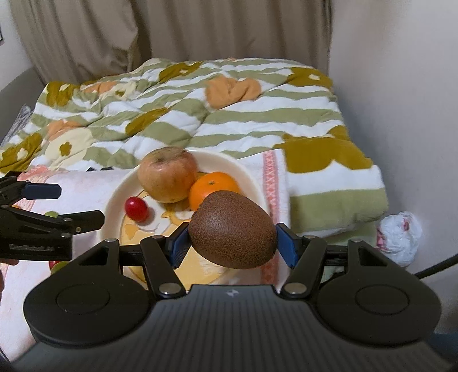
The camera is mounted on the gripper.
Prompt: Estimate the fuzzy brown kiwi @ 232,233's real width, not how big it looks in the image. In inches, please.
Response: about 2.1 inches

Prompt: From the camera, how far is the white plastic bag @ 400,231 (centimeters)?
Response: about 44.5 centimeters

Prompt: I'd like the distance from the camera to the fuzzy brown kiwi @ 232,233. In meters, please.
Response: about 0.113 meters

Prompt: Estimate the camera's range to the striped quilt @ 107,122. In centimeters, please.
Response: about 76.7 centimeters

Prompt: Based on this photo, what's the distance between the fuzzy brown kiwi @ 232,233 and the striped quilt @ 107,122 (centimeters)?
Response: about 87.5 centimeters

